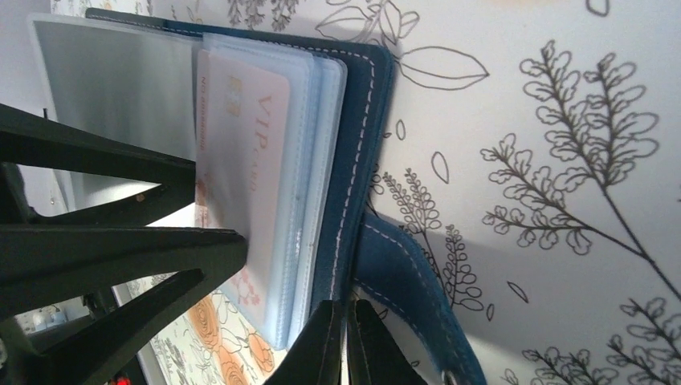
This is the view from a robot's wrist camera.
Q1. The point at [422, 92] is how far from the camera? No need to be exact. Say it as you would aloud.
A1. Three inches

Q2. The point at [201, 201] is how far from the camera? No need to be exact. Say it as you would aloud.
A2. Five inches

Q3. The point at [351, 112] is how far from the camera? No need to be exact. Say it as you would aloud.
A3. Three inches

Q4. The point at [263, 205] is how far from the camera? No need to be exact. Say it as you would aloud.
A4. Four inches

